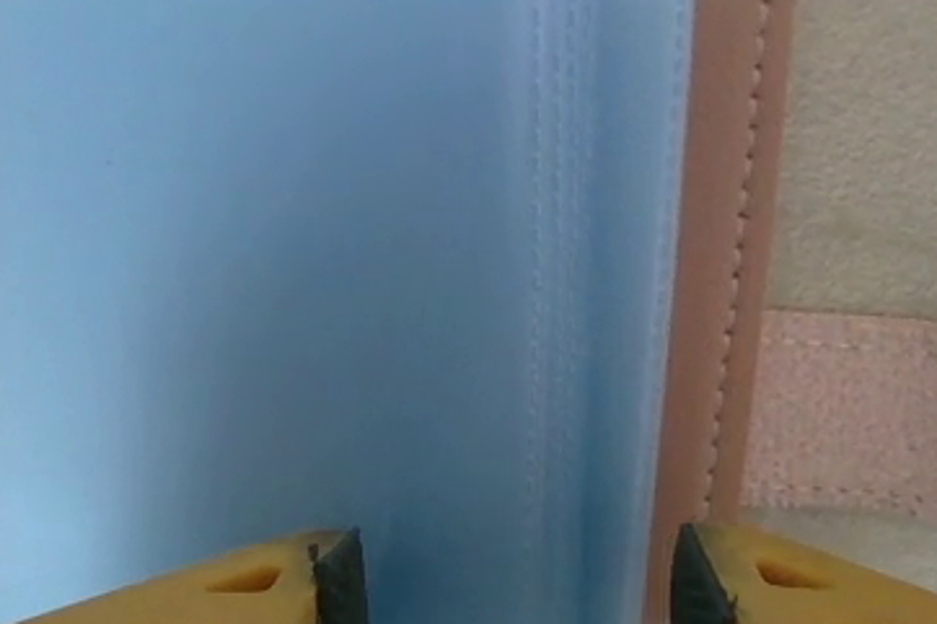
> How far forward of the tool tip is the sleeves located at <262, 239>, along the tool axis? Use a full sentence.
Projected onto the approach axis, the distance from the fingertips to the sleeves located at <262, 239> comes to 1.8 centimetres.
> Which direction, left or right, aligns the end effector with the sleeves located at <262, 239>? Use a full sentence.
To center on the sleeves located at <262, 239>, the arm must translate left.
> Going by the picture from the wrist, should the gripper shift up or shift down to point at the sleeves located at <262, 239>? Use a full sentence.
For the fingers to point right at the sleeves located at <262, 239>, the wrist-cam view says move up.
